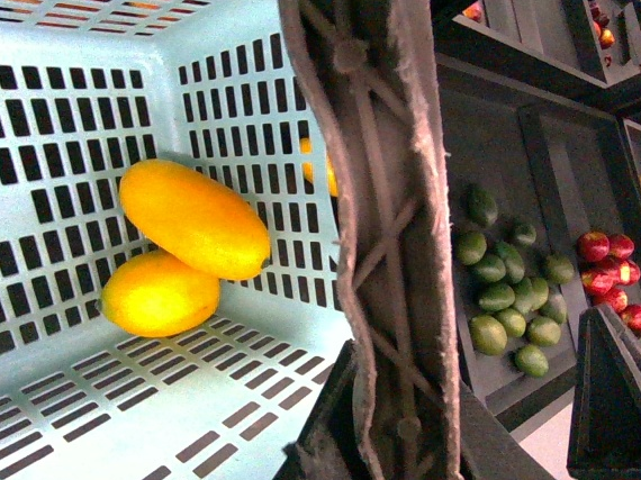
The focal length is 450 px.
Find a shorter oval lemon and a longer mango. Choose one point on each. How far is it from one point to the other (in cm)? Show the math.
Shorter oval lemon: pixel (159, 293), depth ≈ 28.6 cm
Longer mango: pixel (197, 219), depth ≈ 28.0 cm
Gap across the image ≈ 5.4 cm
Depth gap = 28.6 − 28.0 = 0.6 cm
Distance = √(gap across the image² + depth gap²) = √(5.4² + 0.6²) = 5.4 cm
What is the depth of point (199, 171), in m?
0.333
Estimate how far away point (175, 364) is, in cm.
28.7
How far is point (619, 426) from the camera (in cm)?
20.8
